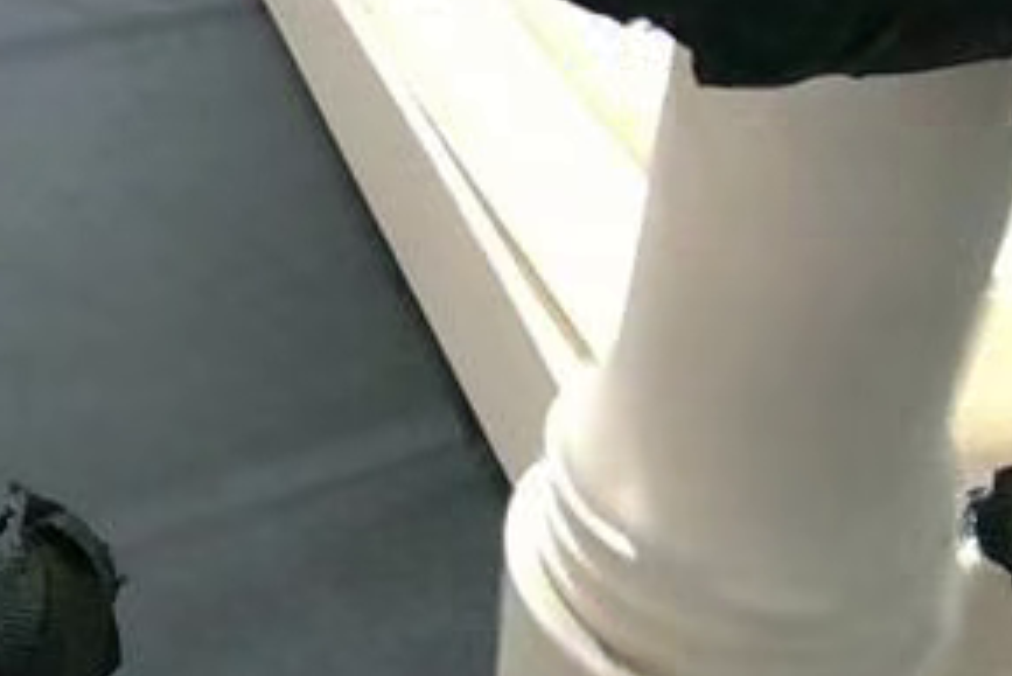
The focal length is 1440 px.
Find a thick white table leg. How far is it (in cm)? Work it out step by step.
Pixel: (737, 513)
Endpoints: (553, 418), (952, 492)
Span in the image = √((952 - 553)² + (492 - 418)²) = 406 px
True span ≈ 4.7 cm
Depth = focal length × true span / span in the image = 1440 × 4.7 / 406 = 16.7 cm
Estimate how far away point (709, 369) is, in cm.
15.2
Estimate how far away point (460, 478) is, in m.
0.26
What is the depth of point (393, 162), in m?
0.30
